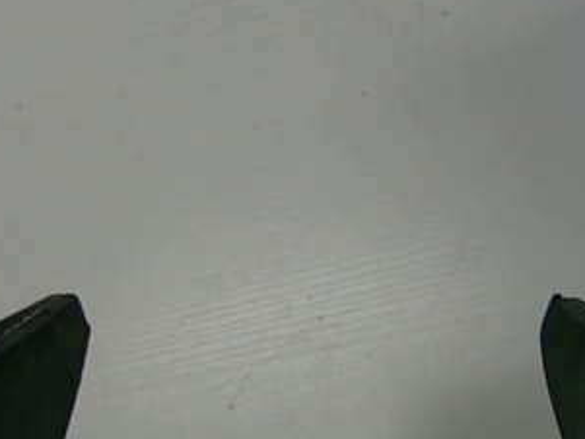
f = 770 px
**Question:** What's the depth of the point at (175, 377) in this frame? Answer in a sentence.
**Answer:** The range from the camera to the point at (175, 377) is 0.398 meters.

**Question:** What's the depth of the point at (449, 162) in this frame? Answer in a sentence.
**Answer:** The range from the camera to the point at (449, 162) is 0.374 meters.

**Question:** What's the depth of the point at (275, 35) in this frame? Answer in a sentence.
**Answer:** The range from the camera to the point at (275, 35) is 0.408 meters.

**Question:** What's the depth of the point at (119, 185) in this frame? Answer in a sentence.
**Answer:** The range from the camera to the point at (119, 185) is 0.421 meters.

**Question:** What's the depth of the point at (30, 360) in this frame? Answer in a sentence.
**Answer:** The range from the camera to the point at (30, 360) is 0.125 meters.

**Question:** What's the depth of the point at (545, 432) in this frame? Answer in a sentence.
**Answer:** The range from the camera to the point at (545, 432) is 0.346 meters.

